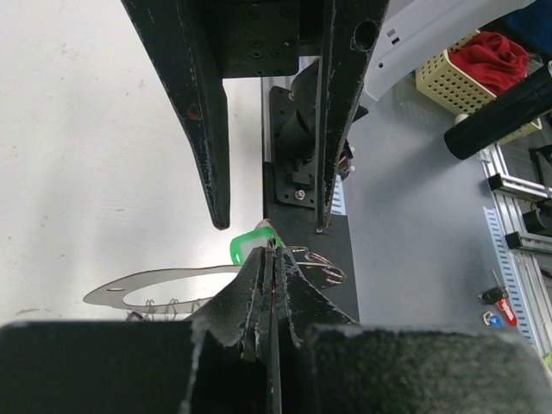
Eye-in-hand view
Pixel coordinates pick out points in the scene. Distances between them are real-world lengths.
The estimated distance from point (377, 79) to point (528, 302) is 51.9 cm.
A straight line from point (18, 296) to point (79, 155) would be 15.6 cm long.
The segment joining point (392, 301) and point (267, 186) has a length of 23.7 cm.
